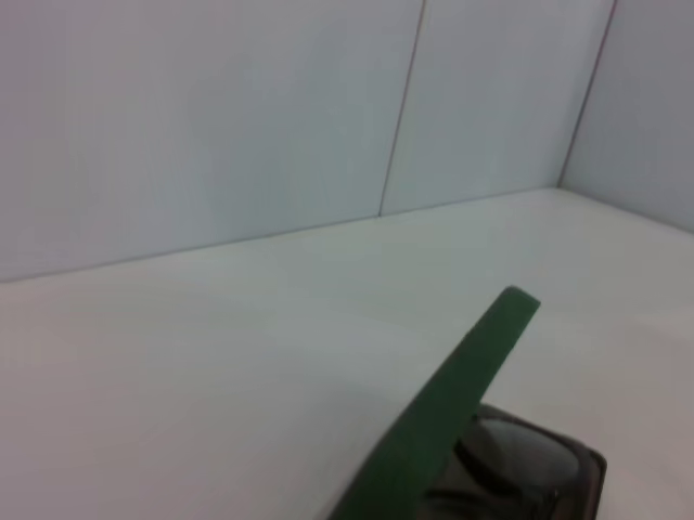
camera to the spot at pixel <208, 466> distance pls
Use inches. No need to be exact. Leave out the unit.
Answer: 11
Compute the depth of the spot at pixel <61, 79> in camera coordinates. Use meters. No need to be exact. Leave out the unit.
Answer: 0.35
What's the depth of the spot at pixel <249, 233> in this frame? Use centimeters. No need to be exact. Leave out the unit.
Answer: 50
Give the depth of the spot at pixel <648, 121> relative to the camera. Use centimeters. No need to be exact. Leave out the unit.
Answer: 81
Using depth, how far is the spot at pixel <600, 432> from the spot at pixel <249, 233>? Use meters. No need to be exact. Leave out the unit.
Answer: 0.28
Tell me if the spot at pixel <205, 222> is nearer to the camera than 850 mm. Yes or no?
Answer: Yes.
